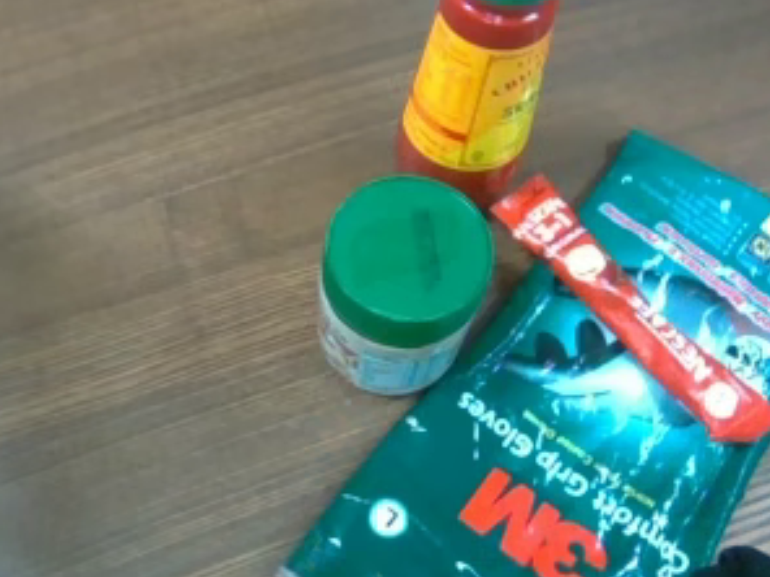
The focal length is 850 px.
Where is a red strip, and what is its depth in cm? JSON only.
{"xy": [531, 211], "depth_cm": 40.4}
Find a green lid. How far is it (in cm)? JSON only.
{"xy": [412, 250], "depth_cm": 32.7}
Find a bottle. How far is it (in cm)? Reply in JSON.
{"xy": [469, 113], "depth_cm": 35.7}
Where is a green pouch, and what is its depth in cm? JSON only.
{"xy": [503, 549], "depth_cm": 34.2}
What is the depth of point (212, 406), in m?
0.385
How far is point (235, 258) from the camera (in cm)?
42.0
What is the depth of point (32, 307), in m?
0.408
